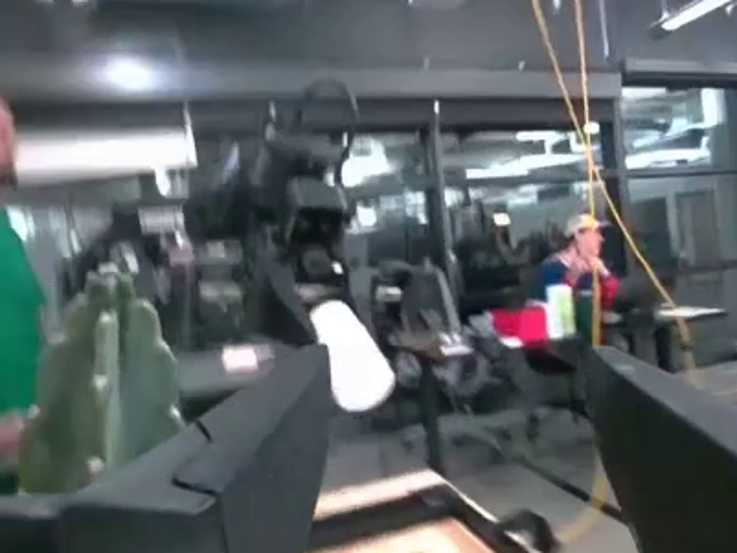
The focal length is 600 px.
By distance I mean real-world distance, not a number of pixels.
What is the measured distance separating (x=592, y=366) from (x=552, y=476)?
327.3 centimetres

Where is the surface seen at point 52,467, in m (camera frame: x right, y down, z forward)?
(-0.126, 0.077, 0.248)

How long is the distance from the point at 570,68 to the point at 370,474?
10.226 feet

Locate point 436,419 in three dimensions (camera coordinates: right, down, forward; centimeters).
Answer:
(34.9, 72.6, 301.6)

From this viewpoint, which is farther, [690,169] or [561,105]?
[690,169]

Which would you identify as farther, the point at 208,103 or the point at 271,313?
the point at 208,103

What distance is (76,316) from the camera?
0.853 feet

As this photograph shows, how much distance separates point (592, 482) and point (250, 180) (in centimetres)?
292.8

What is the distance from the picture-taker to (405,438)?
12.444 ft

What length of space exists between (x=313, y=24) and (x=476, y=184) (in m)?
1.597

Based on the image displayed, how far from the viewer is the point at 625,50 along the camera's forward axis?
13.967 ft

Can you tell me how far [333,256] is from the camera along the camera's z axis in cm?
50.8

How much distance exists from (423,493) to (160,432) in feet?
2.205

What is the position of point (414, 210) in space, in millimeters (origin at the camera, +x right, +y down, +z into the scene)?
(337, -477, 4274)

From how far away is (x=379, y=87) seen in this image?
12.701 feet

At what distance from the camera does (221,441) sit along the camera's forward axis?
0.232 feet

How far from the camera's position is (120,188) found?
3631mm

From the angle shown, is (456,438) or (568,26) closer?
(456,438)

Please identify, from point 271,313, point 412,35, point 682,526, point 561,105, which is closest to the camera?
point 682,526

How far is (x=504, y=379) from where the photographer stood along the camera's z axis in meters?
3.830

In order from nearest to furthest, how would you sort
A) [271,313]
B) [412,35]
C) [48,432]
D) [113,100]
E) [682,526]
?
[682,526] < [48,432] < [271,313] < [113,100] < [412,35]

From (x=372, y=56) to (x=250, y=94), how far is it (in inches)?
32.59

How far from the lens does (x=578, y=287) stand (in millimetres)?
2935
